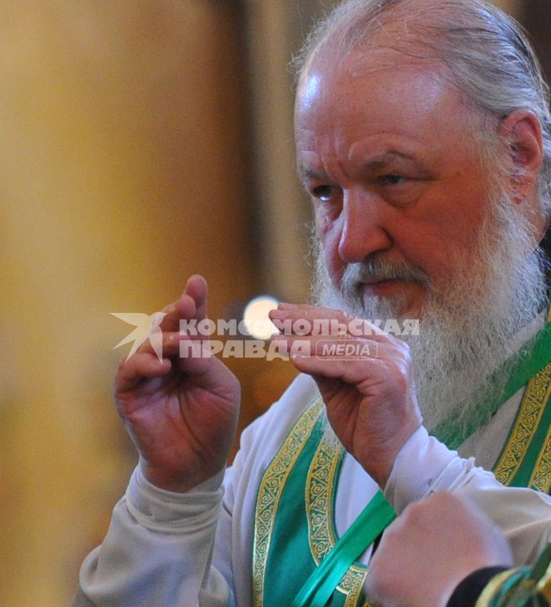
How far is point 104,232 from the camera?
11752mm

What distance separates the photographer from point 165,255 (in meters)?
11.9

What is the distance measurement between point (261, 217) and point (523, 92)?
6.49m

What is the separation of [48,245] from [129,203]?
0.47m

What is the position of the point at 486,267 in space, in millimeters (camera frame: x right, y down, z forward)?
(479, -81, 5430)

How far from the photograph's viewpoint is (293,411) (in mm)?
5962

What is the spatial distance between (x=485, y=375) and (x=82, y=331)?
6449mm

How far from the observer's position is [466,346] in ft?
17.8

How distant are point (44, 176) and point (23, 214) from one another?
22 centimetres

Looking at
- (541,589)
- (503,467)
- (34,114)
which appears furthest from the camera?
(34,114)

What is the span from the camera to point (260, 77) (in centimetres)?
1197

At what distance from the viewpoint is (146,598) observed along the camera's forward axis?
193 inches

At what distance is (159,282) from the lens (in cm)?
1189

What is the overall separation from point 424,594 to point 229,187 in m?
9.03

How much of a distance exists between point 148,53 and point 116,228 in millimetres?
885

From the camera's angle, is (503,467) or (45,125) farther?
(45,125)

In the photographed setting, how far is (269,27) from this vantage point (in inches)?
469

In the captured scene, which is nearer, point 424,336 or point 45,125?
point 424,336

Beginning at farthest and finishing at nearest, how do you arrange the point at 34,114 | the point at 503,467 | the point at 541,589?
the point at 34,114, the point at 503,467, the point at 541,589

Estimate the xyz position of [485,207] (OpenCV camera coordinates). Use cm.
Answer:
(48, -22, 544)

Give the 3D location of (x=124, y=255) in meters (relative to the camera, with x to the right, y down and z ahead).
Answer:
(-0.75, -0.24, 11.81)

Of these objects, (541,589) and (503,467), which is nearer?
(541,589)

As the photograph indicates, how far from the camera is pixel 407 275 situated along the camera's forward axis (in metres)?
5.34
